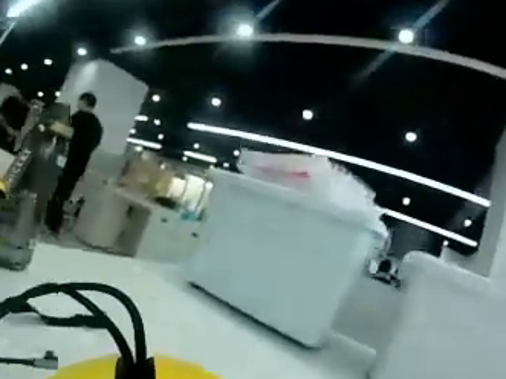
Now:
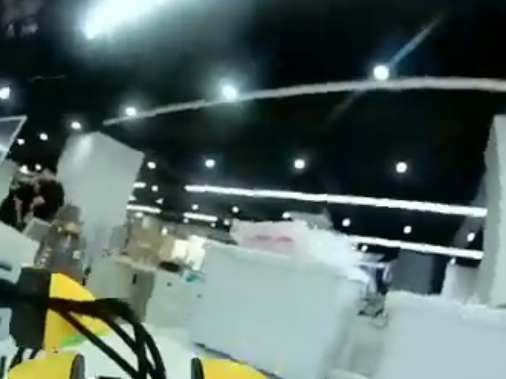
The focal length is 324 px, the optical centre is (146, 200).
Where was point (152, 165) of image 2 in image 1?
[156, 99]
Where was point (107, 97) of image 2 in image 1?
[116, 23]
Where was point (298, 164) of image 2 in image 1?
[307, 115]
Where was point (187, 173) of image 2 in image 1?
[191, 110]
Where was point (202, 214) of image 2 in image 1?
[202, 154]
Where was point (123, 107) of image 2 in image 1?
[131, 36]
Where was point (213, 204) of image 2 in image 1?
[214, 144]
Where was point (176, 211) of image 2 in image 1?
[176, 148]
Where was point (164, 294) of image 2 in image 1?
[158, 229]
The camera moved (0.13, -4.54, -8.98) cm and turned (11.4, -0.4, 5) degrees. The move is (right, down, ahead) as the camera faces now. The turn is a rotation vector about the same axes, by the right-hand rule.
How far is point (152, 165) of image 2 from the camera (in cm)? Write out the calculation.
Match in image 1: (156, 99)
Lens distortion: small
Without the rotation = (156, 99) rotated by (-11.4, 0.4, -5) degrees = (152, 166)
Disparity in y = 166 - 165 = 1 px, too small to triangulate
Depth ~ 593.3 cm
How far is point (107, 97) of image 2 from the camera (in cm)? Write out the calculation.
Match in image 1: (116, 23)
Lens distortion: too large to triangulate
Depth ~ 444.8 cm
